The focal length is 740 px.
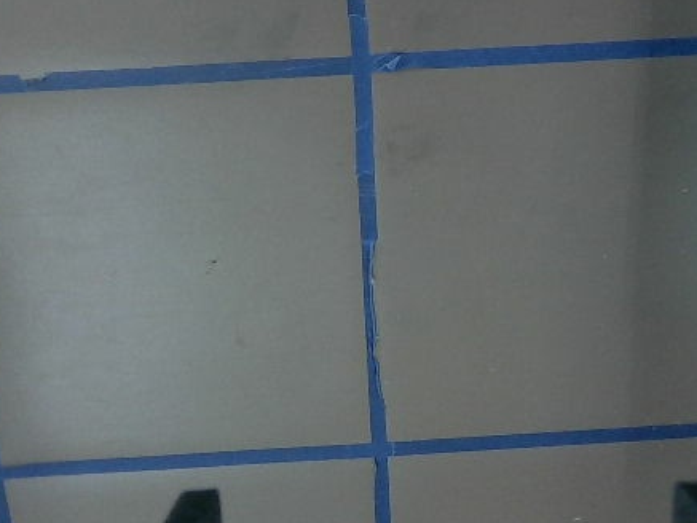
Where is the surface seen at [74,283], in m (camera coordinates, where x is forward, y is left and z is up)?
(0.458, 0.165, -0.013)

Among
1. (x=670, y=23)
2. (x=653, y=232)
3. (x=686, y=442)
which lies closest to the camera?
(x=670, y=23)

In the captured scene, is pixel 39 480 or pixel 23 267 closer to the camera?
pixel 23 267

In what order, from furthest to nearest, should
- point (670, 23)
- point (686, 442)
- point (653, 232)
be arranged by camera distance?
point (686, 442) > point (653, 232) > point (670, 23)

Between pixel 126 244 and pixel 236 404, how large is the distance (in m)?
0.121

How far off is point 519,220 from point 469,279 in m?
0.047

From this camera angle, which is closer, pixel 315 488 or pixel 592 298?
pixel 592 298

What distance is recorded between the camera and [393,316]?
458 mm

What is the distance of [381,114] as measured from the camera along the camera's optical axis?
0.425 m

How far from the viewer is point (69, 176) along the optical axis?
0.440m

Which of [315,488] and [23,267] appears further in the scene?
[315,488]

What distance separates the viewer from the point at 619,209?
0.436 meters

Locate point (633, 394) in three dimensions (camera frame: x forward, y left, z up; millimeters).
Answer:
(469, -182, -85)

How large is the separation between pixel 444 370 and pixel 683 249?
0.164 metres

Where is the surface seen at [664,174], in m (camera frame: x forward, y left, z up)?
(0.429, -0.187, 0.051)

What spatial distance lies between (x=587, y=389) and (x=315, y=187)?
21.5cm

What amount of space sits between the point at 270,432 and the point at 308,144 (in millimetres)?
187

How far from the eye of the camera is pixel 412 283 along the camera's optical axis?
0.452 m

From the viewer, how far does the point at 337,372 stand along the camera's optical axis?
0.469 meters

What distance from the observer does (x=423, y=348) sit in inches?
18.25

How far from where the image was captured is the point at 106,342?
468mm

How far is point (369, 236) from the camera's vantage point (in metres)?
0.445

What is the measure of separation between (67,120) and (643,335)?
369mm
